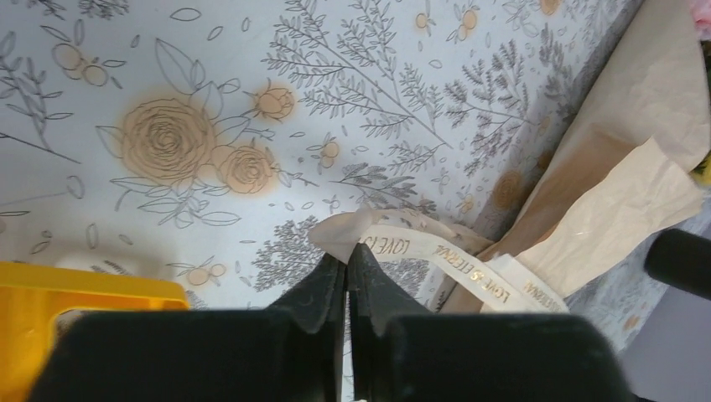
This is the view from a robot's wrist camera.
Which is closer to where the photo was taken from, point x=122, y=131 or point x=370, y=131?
Point x=122, y=131.
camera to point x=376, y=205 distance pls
About 25.4 cm.
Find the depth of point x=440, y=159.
About 27.1 cm.
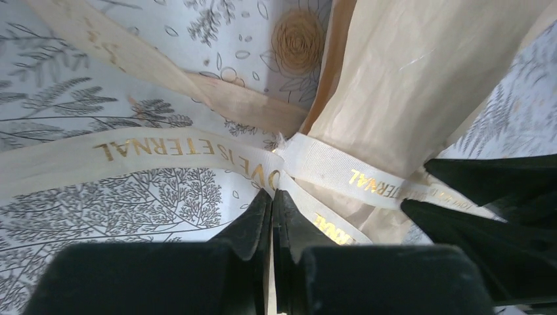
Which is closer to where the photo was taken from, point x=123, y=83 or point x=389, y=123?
Point x=123, y=83.
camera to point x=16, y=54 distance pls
About 11.5 cm.
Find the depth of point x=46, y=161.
About 13.0 cm.
